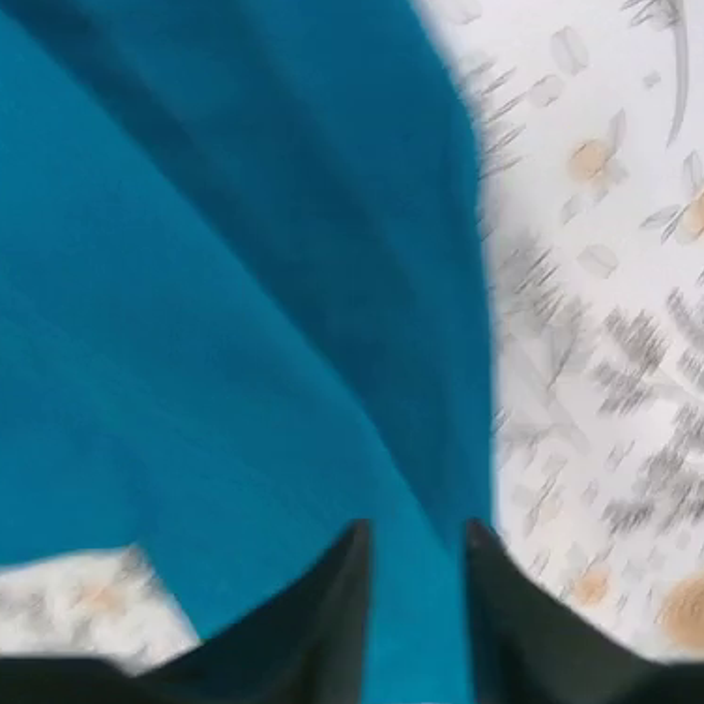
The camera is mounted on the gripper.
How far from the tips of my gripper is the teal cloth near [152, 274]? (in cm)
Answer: 11.7
